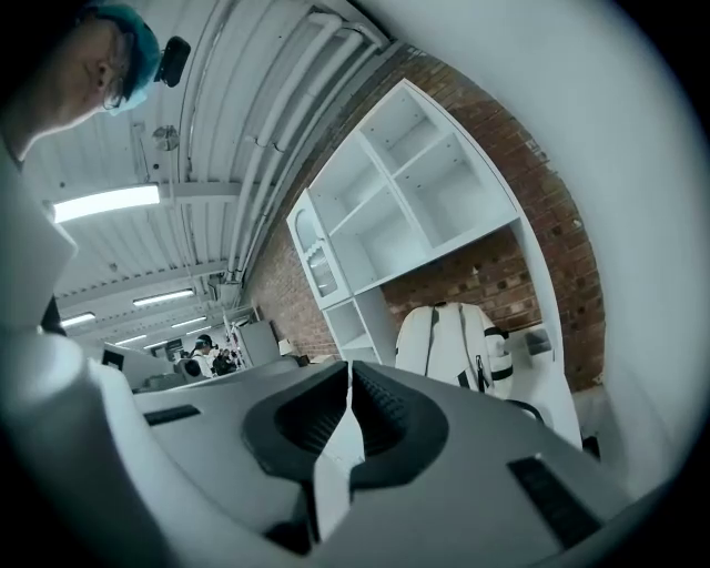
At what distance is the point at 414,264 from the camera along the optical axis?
0.561 m

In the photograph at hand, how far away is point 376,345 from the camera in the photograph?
774 mm

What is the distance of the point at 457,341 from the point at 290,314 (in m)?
2.015

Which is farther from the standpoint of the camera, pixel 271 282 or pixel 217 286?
pixel 217 286

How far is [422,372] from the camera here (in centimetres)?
45.9

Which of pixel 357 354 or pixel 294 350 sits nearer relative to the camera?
pixel 357 354

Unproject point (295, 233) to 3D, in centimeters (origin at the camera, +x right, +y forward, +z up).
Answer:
(-35.9, 100.8, 29.7)

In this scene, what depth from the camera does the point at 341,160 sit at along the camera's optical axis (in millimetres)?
733

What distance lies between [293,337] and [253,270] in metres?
1.604

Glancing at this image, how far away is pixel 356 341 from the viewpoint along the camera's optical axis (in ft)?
3.102

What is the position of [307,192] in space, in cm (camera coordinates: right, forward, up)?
(-24.8, 85.3, 49.0)

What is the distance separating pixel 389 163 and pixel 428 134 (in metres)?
0.284

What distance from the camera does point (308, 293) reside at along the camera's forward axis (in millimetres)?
1659

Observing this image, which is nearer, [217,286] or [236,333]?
[236,333]

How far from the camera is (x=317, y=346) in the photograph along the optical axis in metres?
1.759

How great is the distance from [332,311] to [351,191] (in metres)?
0.750

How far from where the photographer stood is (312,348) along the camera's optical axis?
1855mm

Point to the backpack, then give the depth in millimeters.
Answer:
[449, 341], 451 millimeters
